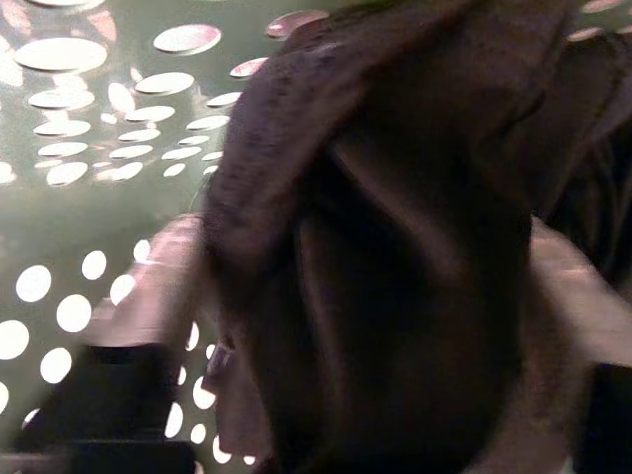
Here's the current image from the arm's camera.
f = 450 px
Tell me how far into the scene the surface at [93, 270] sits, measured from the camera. 19.8 cm
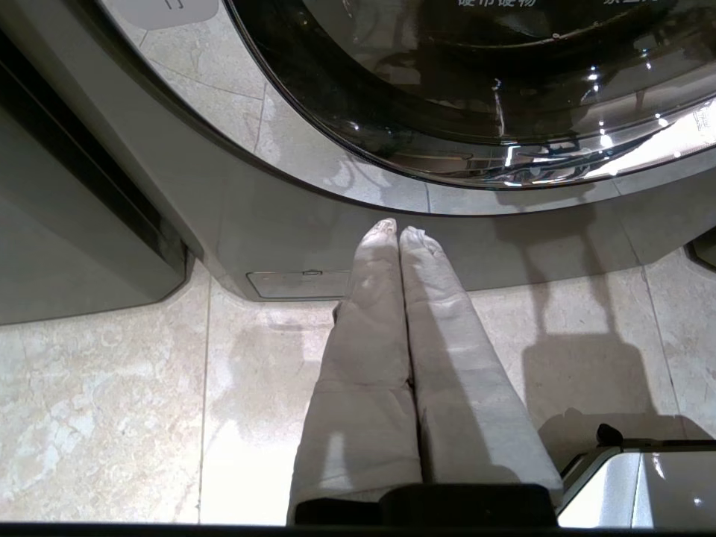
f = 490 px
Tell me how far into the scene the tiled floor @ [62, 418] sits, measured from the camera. 67.3 cm
